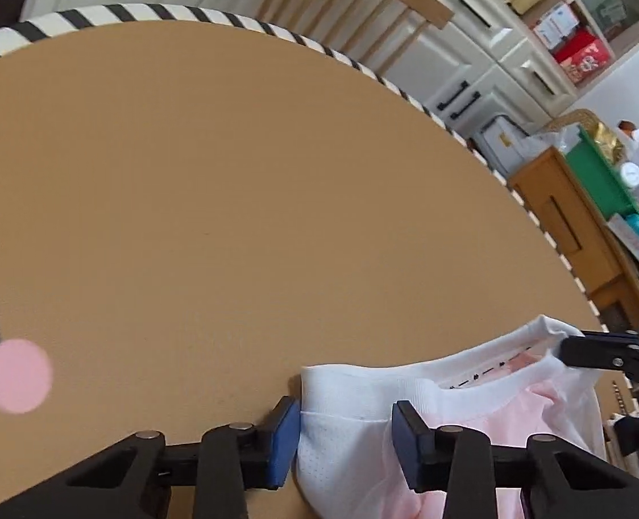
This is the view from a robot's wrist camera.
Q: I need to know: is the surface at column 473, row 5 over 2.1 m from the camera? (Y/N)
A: N
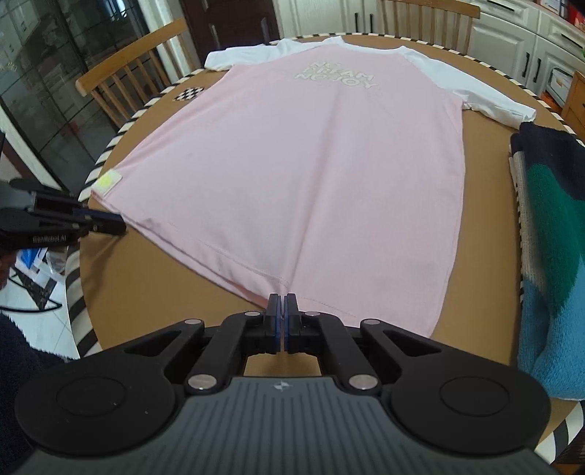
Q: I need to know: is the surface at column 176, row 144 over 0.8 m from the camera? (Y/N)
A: N
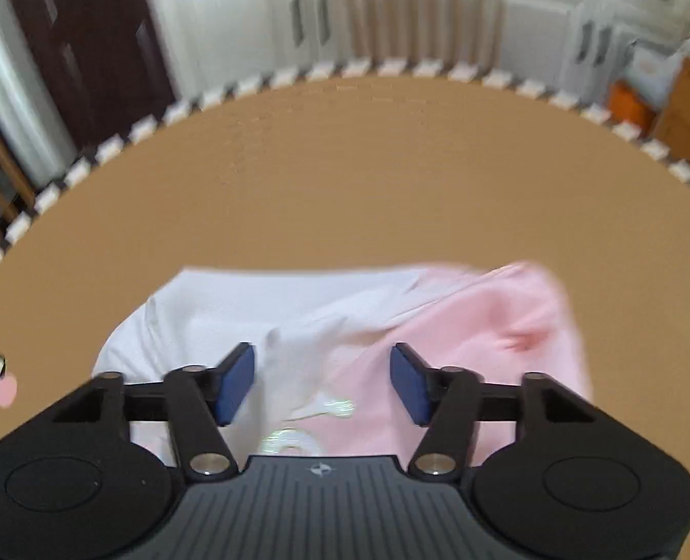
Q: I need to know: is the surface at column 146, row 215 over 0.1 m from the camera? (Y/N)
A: Y
